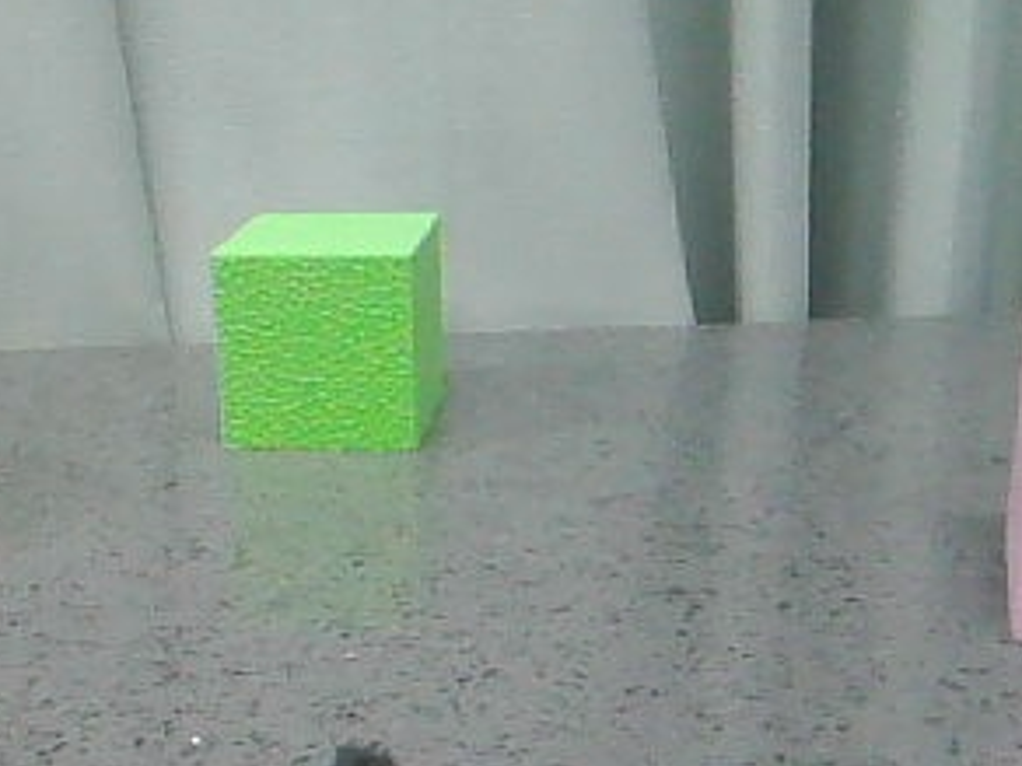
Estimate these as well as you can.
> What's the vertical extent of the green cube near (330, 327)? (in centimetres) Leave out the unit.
6.1
